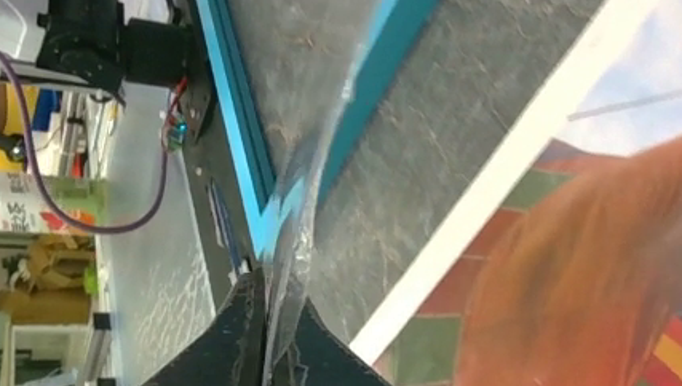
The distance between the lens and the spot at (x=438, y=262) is 29.6 centimeters.
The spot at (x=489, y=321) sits 26.6 centimeters from the camera.
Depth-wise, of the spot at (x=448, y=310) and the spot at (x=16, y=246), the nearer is the spot at (x=448, y=310).
